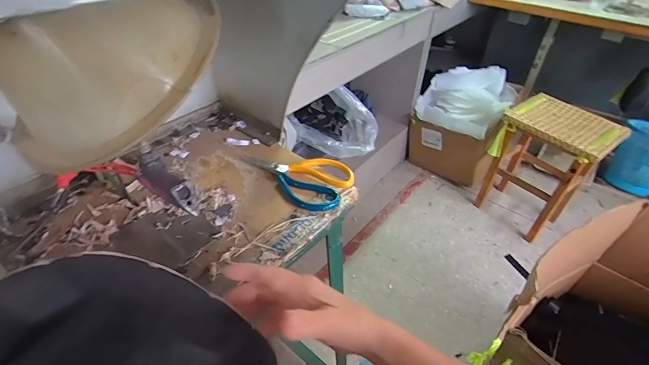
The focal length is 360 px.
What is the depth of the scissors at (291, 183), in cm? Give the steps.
Edges: (250, 164), (348, 167)
Real span parallel to the image plane ≈ 15.3 cm
Span in the image = √((348 - 250)² + (167 - 164)²) = 98 px
Distance = focal length · real span / span in the image = 360 · 15.3 / 98 = 56.2 cm
